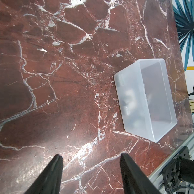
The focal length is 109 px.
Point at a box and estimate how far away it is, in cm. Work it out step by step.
Pixel: (138, 61)
Edge pixels: (137, 60), (154, 142)
Size in the image = √((154 − 137)² + (142 − 60)²) = 84 px
Physical size ≈ 14.0 cm
Distance from the camera = focal length × physical size / size in the image = 109 × 14.0 / 84 = 18.2 cm
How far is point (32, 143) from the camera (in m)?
0.153
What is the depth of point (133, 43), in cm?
31.7
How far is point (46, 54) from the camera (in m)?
0.177
